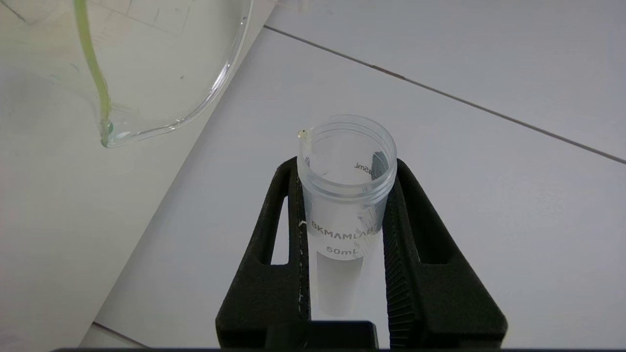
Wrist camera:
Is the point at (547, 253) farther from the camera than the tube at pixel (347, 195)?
yep
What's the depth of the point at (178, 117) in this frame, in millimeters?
Roughly 309 mm from the viewpoint.
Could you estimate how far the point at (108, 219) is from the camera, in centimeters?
Around 26.3 cm.
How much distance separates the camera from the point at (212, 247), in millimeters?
The camera is 342 mm from the point at (212, 247).
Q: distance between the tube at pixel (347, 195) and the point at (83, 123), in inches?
Around 7.0 in.
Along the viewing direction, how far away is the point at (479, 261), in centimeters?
Estimated at 34.5 cm.
